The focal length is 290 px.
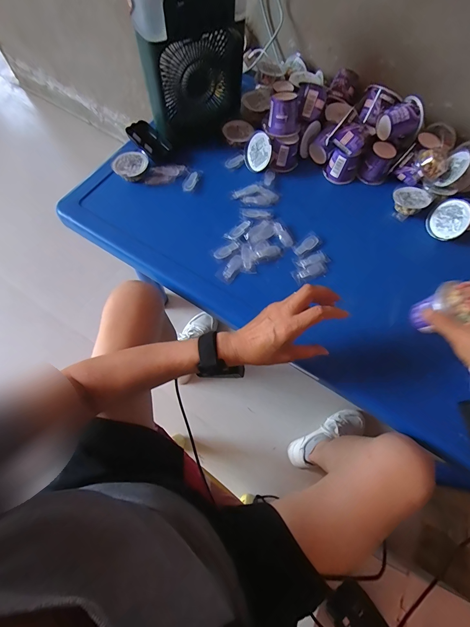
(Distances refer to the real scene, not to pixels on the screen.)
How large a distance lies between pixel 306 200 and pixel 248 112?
24.6cm

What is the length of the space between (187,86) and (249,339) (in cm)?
51.9

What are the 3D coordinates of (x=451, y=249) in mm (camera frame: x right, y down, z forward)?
(431, -127, 582)

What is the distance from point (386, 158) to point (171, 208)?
0.448 m

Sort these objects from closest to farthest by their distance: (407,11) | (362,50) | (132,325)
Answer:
(132,325)
(407,11)
(362,50)

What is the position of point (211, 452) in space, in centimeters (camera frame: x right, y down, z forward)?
(-6.9, 41.3, 87.2)

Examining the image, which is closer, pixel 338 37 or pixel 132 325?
pixel 132 325

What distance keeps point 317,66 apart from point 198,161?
365mm

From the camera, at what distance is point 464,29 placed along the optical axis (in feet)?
1.740

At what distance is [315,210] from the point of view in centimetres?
60.5

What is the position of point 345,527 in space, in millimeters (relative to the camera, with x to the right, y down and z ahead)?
(147, 284, 389)

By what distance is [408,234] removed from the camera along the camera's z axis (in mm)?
594

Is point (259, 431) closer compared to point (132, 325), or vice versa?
point (132, 325)

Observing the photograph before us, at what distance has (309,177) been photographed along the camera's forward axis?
2.049ft

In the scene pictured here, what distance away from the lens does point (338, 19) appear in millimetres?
616

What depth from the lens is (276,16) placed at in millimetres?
641

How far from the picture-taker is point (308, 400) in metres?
0.882

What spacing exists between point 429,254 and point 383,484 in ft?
1.472

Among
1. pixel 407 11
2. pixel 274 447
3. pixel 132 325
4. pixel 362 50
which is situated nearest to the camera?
pixel 132 325

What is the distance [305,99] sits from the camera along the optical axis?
58.0cm

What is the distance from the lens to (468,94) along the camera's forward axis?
0.565 meters

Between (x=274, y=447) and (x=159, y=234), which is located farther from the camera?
(x=274, y=447)

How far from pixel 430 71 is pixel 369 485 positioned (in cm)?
77.1
